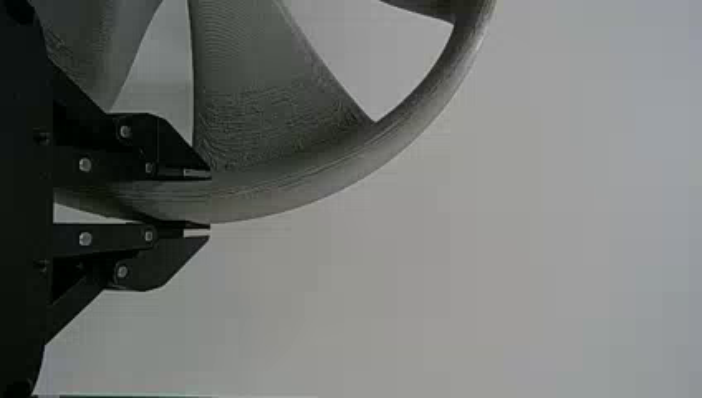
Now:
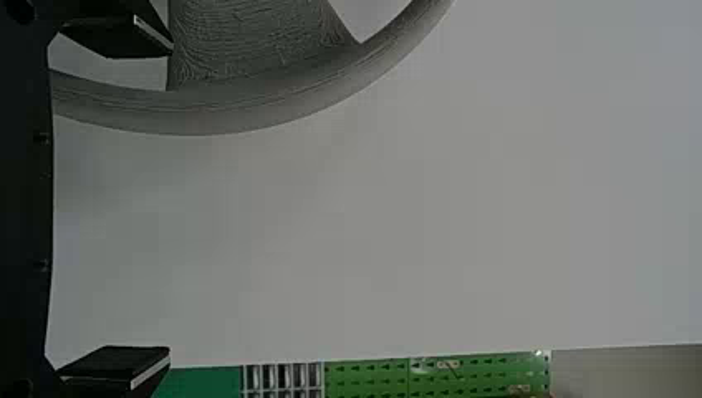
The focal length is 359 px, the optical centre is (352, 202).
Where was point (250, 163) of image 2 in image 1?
[265, 245]
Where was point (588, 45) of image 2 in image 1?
[511, 166]
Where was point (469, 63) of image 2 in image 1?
[423, 178]
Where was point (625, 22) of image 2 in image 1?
[537, 150]
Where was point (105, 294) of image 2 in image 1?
[154, 336]
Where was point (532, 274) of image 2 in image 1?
[474, 337]
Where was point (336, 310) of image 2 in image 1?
[321, 359]
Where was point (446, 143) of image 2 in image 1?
[405, 234]
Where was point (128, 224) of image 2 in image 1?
[176, 286]
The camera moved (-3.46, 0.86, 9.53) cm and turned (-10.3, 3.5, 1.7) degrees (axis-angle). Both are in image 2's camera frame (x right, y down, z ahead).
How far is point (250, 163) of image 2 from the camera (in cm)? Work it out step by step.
Match in image 1: (265, 245)
Lens distortion: small
Corrected for the turn = (265, 245) rotated by (10.3, -3.5, -1.7) degrees = (242, 183)
Disparity in y = 183 - 163 = 20 px
Pixels from centre = 183 - 202 = -19 px
Depth = (focal length × move down - pixels from centre × move ahead) / disparity = (359 × 0.86 - (-19) × 9.53) / 20 = (308.74 - (-181.07)) / 20 = 489.81 / 20 = 24.5 cm
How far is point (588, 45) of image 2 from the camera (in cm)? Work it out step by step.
Match in image 1: (511, 166)
Lens distortion: small
Corrected for the turn = (511, 166) rotated by (10.3, -3.5, -1.7) degrees = (488, 96)
Disparity in x = 488 - 588 = -100 px
Pixels from centre = 488 - 352 = 136 px
Depth = (focal length × move right - pixels from centre × move ahead) / disparity = (359 × (-3.46) - 136 × 9.53) / (-100) = (-1242.14 - 1296.08) / (-100) = -2538.22 / (-100) = 25.4 cm
